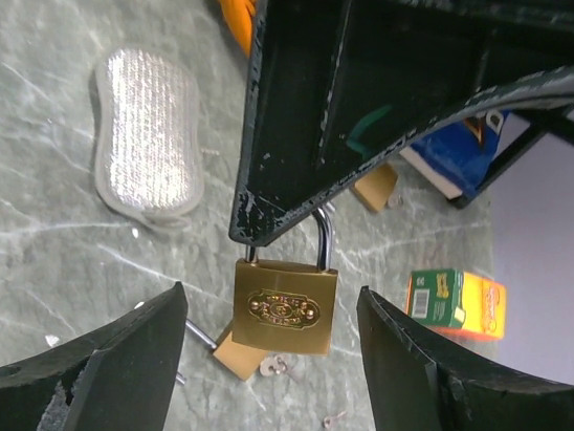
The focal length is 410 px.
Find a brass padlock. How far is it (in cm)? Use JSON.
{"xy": [284, 299], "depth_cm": 14.5}
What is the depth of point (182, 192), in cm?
36.8
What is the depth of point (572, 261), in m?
0.582
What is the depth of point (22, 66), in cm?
31.9
